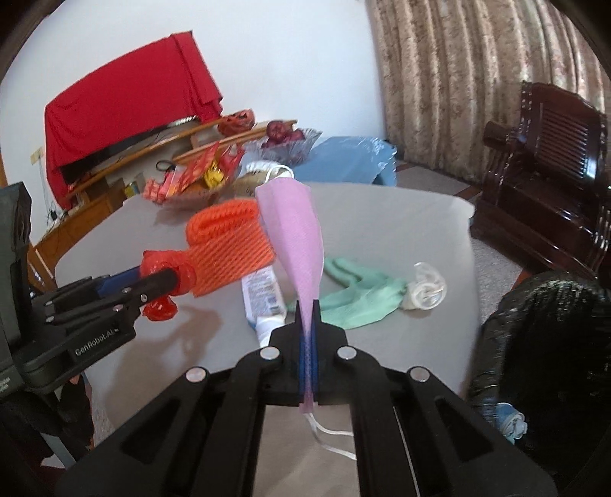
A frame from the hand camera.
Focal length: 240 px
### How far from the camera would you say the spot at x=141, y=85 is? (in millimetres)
846 millimetres or so.

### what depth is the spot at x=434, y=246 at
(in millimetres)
Around 304 millimetres.

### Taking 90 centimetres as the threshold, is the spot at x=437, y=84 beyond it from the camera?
Yes.

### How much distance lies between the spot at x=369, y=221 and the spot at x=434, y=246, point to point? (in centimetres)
Somewhere around 12.0 centimetres.

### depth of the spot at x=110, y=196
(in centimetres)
Maybe 105.8 centimetres.

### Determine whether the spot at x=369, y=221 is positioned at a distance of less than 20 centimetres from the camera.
No.

